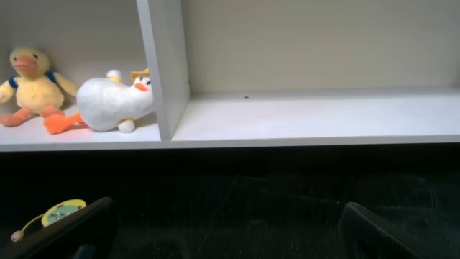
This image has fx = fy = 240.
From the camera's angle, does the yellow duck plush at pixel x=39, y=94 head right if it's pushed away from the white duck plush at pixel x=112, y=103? no
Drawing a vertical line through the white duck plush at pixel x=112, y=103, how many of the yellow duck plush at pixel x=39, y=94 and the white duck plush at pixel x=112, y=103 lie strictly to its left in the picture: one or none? one
